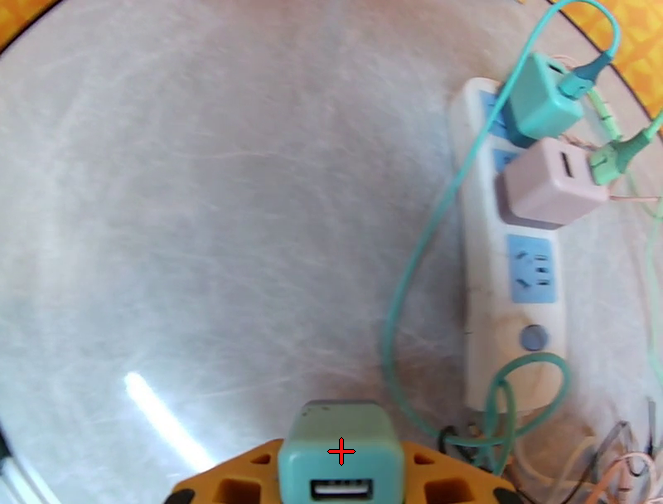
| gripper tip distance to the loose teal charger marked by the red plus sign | 0.032 m. |
